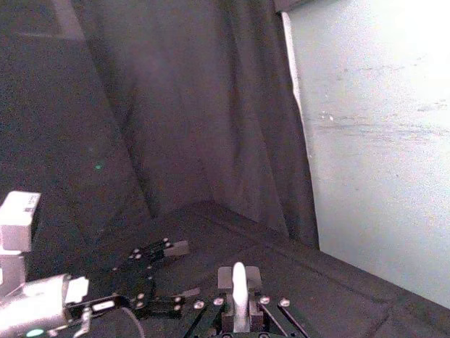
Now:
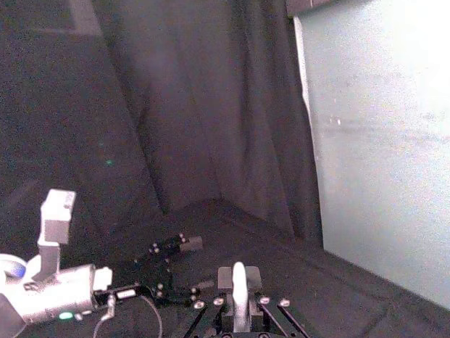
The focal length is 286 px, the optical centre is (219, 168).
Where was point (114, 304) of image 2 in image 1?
[89, 317]
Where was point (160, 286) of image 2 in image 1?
[140, 296]
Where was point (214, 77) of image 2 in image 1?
[201, 76]
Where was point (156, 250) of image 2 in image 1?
[138, 256]
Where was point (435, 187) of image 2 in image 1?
[432, 182]
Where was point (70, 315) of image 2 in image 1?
[41, 331]
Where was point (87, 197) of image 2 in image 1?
[71, 203]
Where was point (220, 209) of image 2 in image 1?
[212, 212]
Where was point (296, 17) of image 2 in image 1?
[284, 12]
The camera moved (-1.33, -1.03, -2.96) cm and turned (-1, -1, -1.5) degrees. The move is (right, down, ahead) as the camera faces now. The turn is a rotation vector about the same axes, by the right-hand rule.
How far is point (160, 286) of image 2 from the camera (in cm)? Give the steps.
Same point in image 1: (140, 296)
Lens distortion: small
Corrected for the turn = (140, 296) rotated by (1, 1, 1.5) degrees = (143, 287)
Shift in x = 143 - 160 = -17 px
Pixels from centre = 143 - 219 = -76 px
Depth = (focal length · move right - pixels from centre · move ahead) / shift = (286 · (-1.33) - (-76) · (-2.96)) / (-17) = (-380.38 - 224.96) / (-17) = -605.34 / (-17) = 35.6 cm
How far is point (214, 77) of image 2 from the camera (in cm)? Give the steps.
Same point in image 1: (201, 76)
Lens distortion: small
Corrected for the turn = (201, 76) rotated by (1, 1, 1.5) degrees = (208, 70)
Shift in y = 70 - 77 = -7 px, too small to triangulate
Depth by eye ≈ 81.0 cm
